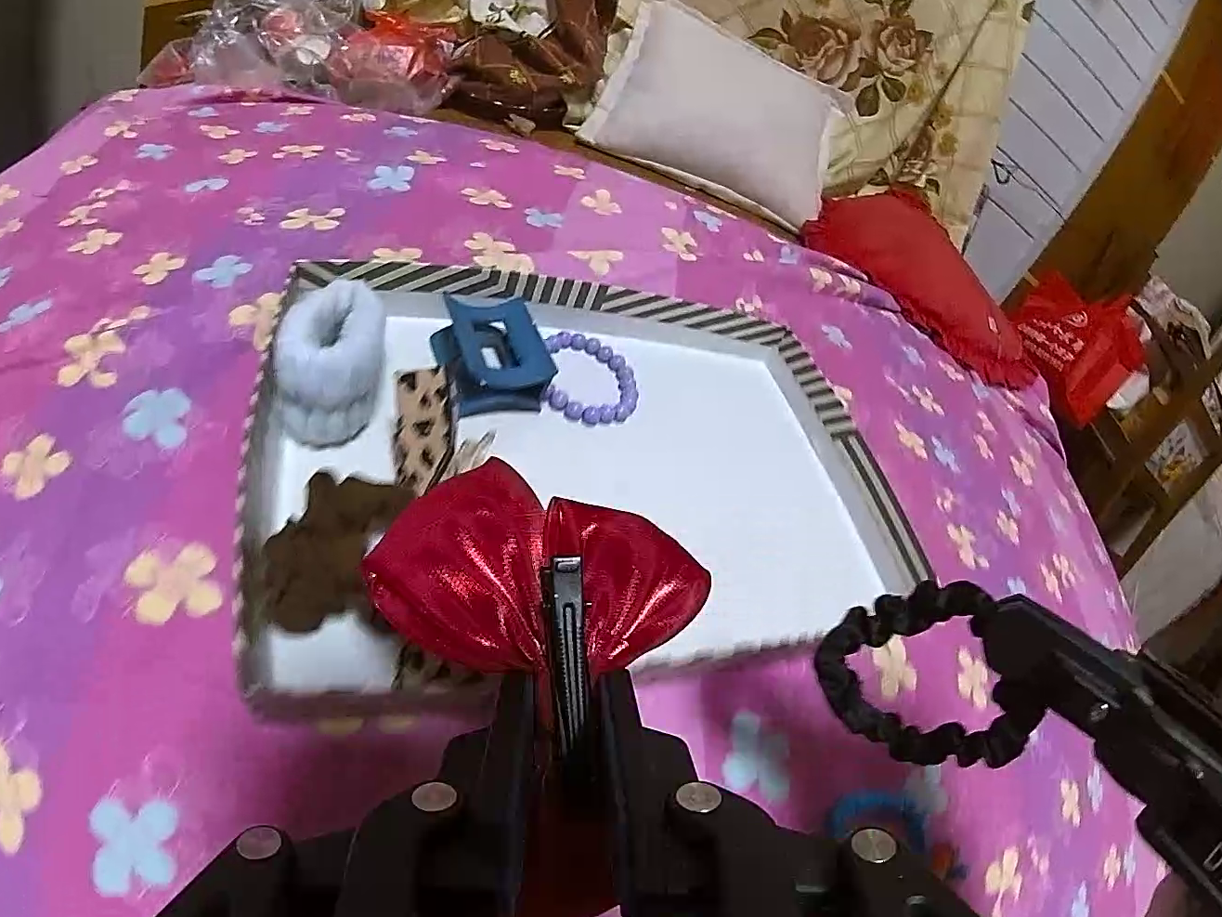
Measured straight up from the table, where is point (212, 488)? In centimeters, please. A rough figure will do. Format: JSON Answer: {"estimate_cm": 0}
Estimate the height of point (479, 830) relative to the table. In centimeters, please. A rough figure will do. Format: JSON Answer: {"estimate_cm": 11}
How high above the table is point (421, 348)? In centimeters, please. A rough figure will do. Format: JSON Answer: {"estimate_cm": 0}
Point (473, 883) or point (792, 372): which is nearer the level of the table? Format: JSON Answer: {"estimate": "point (792, 372)"}
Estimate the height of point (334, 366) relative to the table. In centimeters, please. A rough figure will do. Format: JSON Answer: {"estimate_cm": 5}
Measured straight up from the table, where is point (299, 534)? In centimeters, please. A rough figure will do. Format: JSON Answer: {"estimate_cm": 3}
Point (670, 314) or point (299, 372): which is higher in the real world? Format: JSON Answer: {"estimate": "point (299, 372)"}
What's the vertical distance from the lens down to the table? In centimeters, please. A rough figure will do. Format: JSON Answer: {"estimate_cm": 20}
